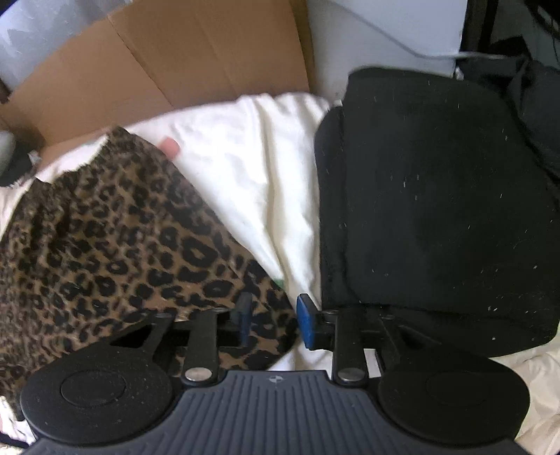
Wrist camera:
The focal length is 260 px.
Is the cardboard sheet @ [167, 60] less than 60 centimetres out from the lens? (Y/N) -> Y
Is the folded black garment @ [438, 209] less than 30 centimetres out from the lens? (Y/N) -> Y
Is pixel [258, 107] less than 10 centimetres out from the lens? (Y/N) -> N
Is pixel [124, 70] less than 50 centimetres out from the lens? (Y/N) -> Y
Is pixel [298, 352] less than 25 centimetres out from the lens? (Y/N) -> Y
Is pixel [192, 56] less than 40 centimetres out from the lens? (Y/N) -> Y
